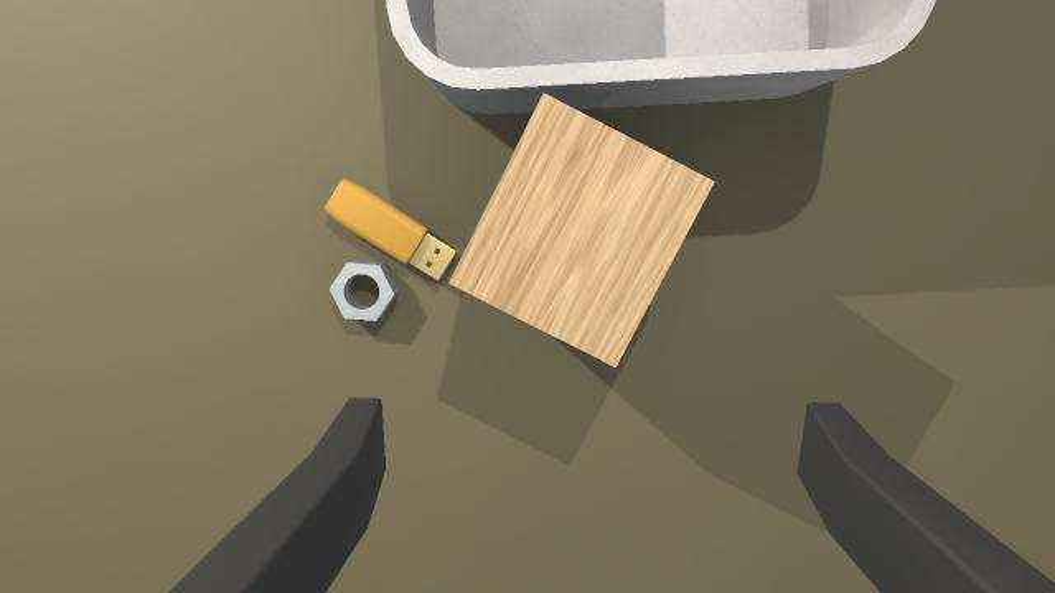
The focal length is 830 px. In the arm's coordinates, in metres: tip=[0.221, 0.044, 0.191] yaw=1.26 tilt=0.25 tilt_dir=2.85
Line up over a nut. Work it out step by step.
Nut: pixel (350, 302)
Where the gripper would land: (568, 335)
Gap right in the image ≈ -0.073 m
Gap up in the image ≈ 0.001 m
Image right, in the arm's axes = (cos(yaw), sin(yaw)) = (cos(1.26), sin(1.26)) = (0.306, 0.952)
Image up, in the arm's axes = (-sin(yaw), cos(yaw)) = (-0.952, 0.306)
Move = gap right * image right + gap up * image up = -0.073 * (0.306, 0.952) + 0.001 * (-0.952, 0.306) = (-0.023, -0.069) m
Goal = tip + move = (0.221, 0.044) + (-0.023, -0.069) = (0.198, -0.025) m
Length of the move = sqrt((-0.023)^2 + (-0.069)^2) = 0.073 m
Lined up to begin with (within 0.02 m)? 0.073 >= 0.02, so no
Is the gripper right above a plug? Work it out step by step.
Plug: pixel (388, 228)
Where the gripper would land: (568, 335)
Gap right in the image ≈ -0.059 m
Gap up in the image ≈ 0.027 m
Image right, in the arm's axes = (cos(yaw), sin(yaw)) = (cos(1.26), sin(1.26)) = (0.306, 0.952)
Image up, in the arm's axes = (-sin(yaw), cos(yaw)) = (-0.952, 0.306)
Move = gap right * image right + gap up * image up = -0.059 * (0.306, 0.952) + 0.027 * (-0.952, 0.306) = (-0.044, -0.048) m
Goal = tip + move = (0.221, 0.044) + (-0.044, -0.048) = (0.177, -0.004) m
Length of the move = sqrt((-0.044)^2 + (-0.048)^2) = 0.065 m
Lined up (within 0.02 m)? 0.065 >= 0.02, so no
